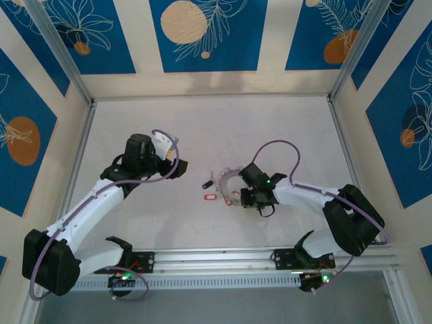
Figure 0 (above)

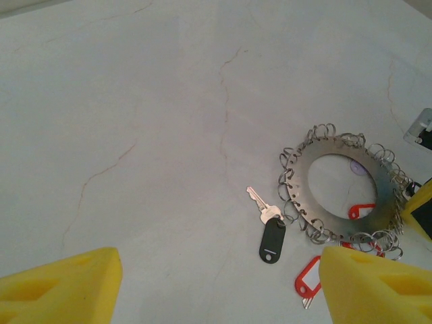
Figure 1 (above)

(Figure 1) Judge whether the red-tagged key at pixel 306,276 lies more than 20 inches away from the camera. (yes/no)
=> No.
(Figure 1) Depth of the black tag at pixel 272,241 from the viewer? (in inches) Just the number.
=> 11.0
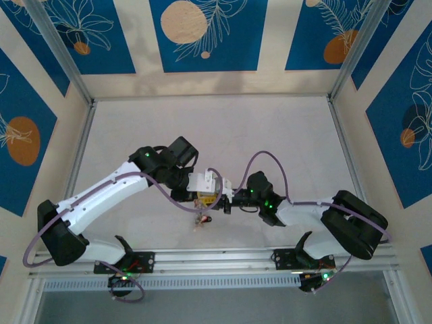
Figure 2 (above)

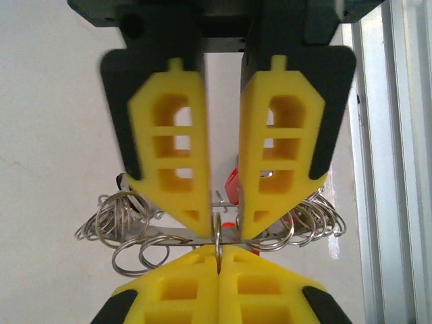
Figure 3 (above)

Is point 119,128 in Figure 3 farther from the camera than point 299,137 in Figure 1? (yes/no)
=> No.
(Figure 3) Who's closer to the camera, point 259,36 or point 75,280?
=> point 259,36
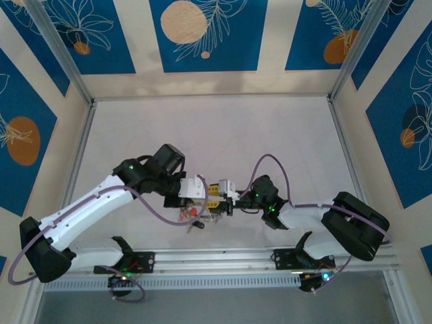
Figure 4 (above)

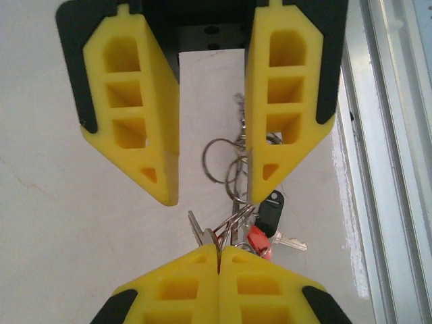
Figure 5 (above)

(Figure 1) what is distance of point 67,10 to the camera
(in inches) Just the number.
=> 15.6
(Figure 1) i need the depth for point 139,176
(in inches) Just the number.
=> 11.5
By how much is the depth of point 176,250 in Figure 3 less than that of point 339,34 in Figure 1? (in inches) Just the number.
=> 7.6
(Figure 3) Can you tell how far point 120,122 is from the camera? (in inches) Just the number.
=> 2.9
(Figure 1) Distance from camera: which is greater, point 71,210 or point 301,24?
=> point 301,24
